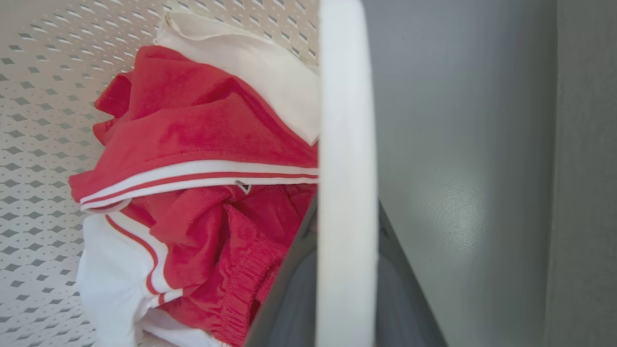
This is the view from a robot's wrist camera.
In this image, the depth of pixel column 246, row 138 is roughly 0.184 meters.
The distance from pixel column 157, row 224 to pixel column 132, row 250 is 0.040 meters.
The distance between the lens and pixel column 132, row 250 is 0.198 meters.
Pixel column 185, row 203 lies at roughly 0.170 meters from the camera.
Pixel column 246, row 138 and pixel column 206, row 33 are 0.071 meters apart.
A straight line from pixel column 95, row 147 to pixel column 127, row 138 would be 0.128 meters long.
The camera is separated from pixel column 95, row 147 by 0.278 meters.
